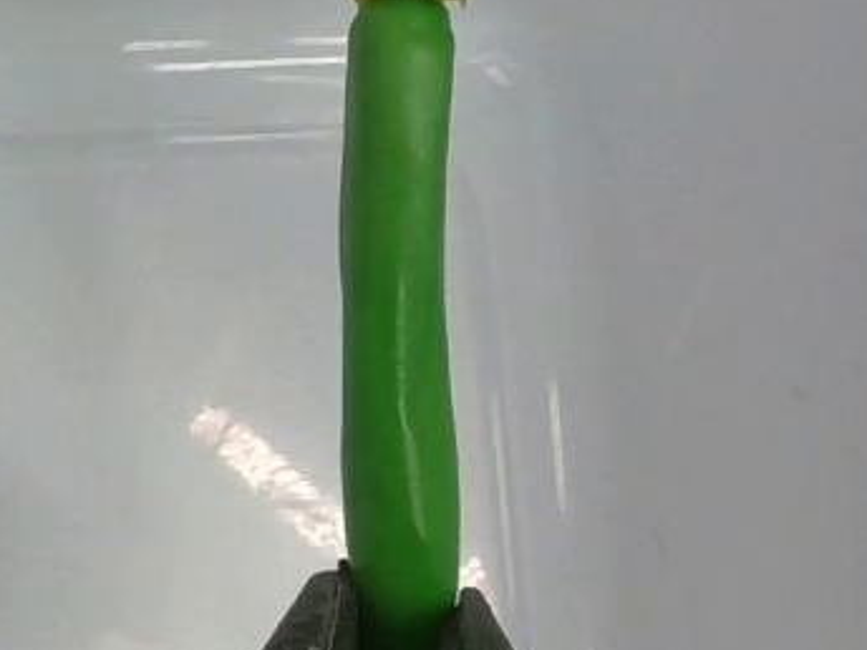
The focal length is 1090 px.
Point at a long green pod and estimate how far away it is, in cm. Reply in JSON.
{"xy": [396, 366], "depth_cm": 12.0}
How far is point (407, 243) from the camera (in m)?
0.115
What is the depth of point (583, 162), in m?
0.333
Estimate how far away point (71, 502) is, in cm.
29.3
